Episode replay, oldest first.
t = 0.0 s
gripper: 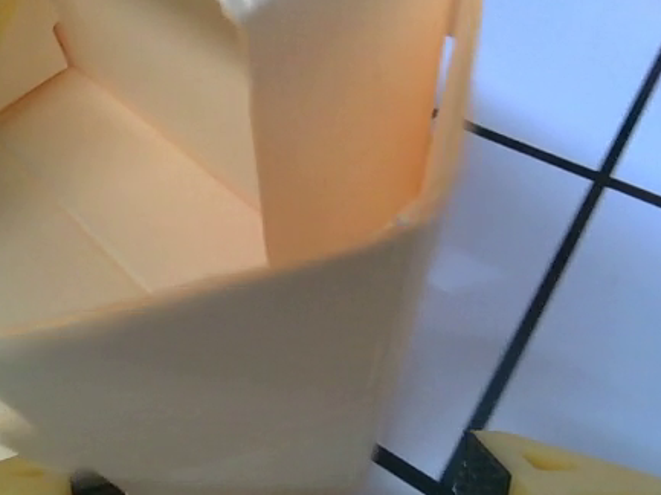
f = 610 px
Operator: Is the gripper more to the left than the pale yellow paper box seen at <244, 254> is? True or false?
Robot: False.
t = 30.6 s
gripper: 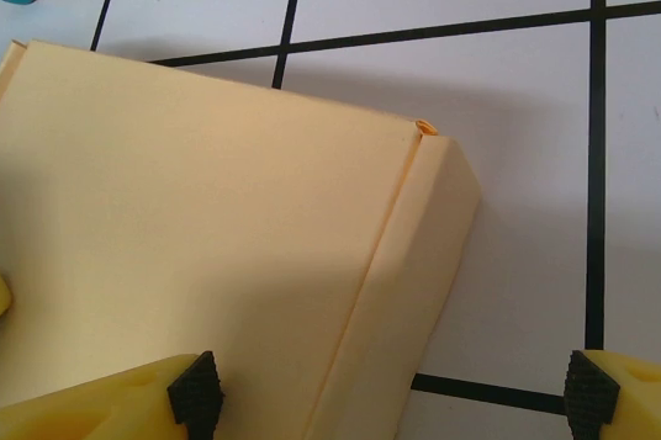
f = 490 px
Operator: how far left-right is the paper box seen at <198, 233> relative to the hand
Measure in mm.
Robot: 44mm to the left.
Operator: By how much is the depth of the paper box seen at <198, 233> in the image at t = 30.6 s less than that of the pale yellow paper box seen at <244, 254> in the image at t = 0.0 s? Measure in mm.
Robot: 57mm.
